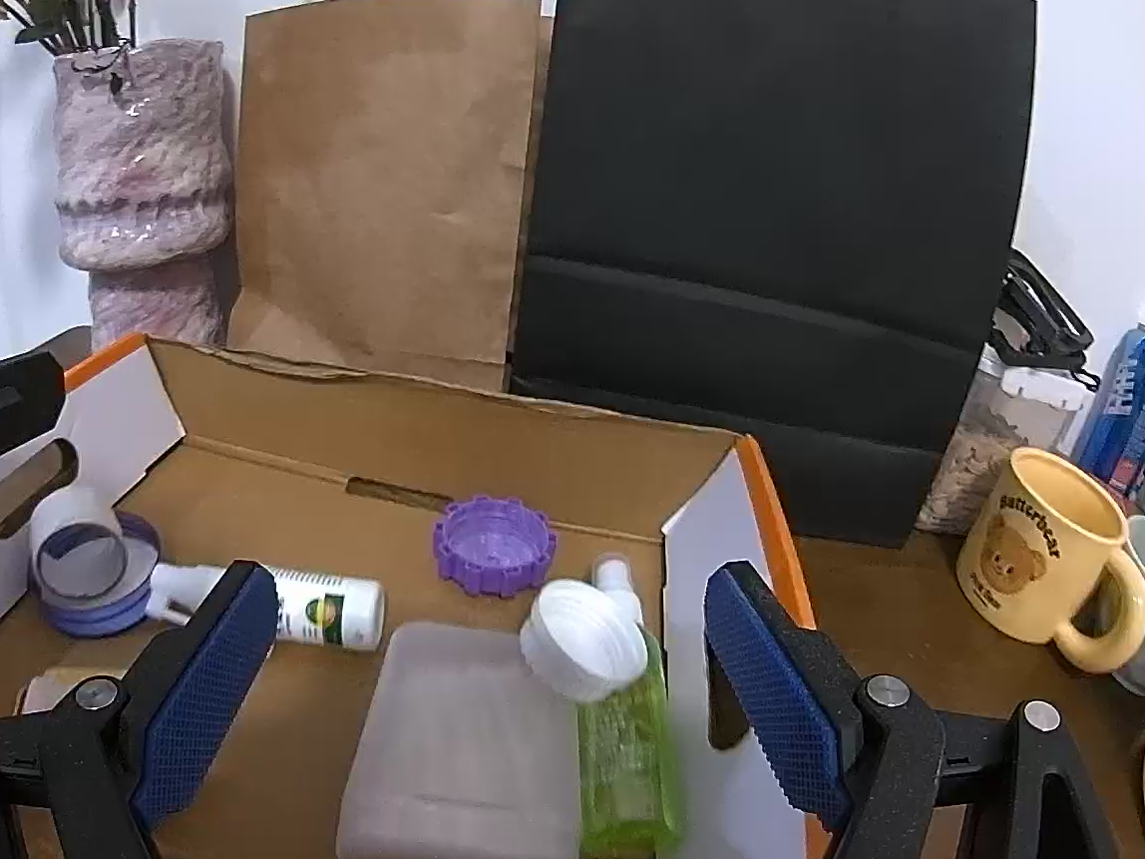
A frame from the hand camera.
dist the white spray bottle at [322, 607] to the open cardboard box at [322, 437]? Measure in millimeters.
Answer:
Roughly 119 mm
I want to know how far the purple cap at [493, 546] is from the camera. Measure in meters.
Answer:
Roughly 0.254 m
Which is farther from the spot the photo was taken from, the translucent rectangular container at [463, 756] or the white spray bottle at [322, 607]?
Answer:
The white spray bottle
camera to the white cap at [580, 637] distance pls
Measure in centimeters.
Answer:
Roughly 17.4 cm
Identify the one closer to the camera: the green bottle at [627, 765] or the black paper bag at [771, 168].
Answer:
The green bottle
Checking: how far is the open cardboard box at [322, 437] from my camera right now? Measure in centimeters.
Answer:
Roughly 30.8 cm
